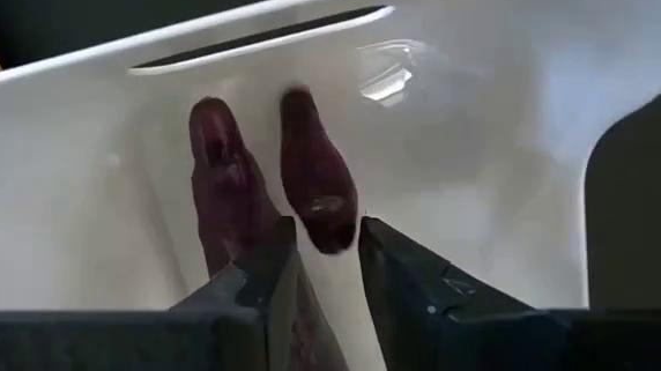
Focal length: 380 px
Is the pale white plastic tray at (474, 82) closer to the right or left edge of the photo?
[1] left [2] right
2
In photo terms, if a rope tied to the pale white plastic tray at (474, 82) is pulled leftwards, does the pale white plastic tray at (474, 82) move away from the centre or toward the centre?
[1] away from the centre [2] toward the centre
2
